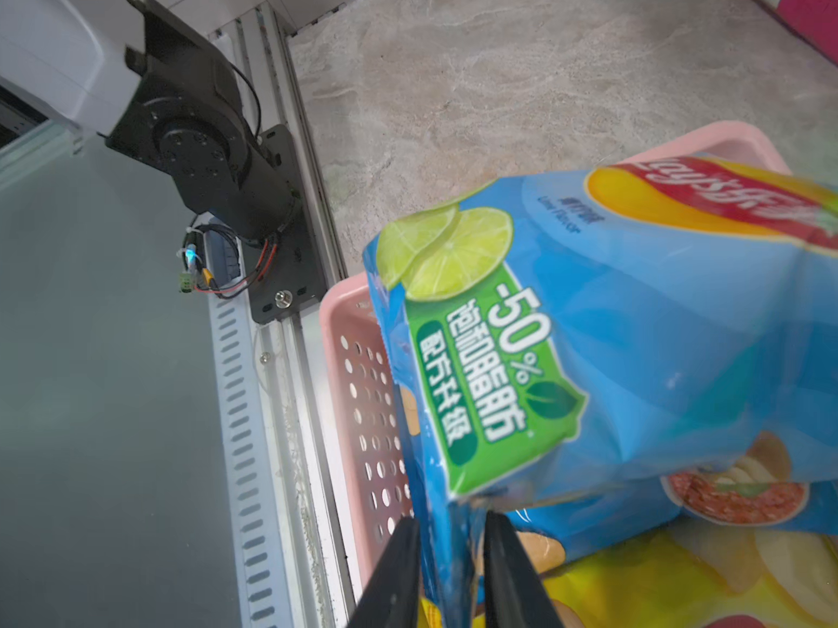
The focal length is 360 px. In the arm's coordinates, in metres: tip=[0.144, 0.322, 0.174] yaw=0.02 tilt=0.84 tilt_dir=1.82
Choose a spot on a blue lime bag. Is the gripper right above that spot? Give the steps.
Blue lime bag: pixel (700, 334)
Where the gripper would land: (454, 529)
Offset right in the image: about 0.058 m
Offset up in the image: about 0.038 m
Image right, in the arm's axes = (cos(yaw), sin(yaw)) = (cos(0.02), sin(0.02)) = (1.000, 0.020)
Image up, in the arm's axes = (-sin(yaw), cos(yaw)) = (-0.020, 1.000)
Move = offset right * image right + offset up * image up = 0.058 * (1.000, 0.020) + 0.038 * (-0.020, 1.000) = (0.057, 0.039) m
Target = tip + move = (0.144, 0.322) + (0.057, 0.039) = (0.201, 0.361) m
Length of the move = sqrt(0.057^2 + 0.039^2) = 0.069 m
Lined up (within 0.02 m)? 0.069 >= 0.02, so no
